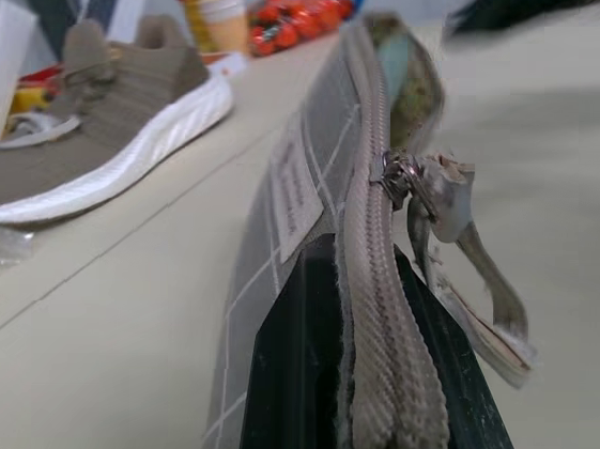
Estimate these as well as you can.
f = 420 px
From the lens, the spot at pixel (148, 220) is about 292 mm away.
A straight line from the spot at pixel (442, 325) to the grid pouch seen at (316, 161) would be 69 mm long.
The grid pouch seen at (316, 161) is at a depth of 123 mm.
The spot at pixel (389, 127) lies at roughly 93 mm from the camera.
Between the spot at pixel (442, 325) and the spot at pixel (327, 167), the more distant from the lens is the spot at pixel (327, 167).
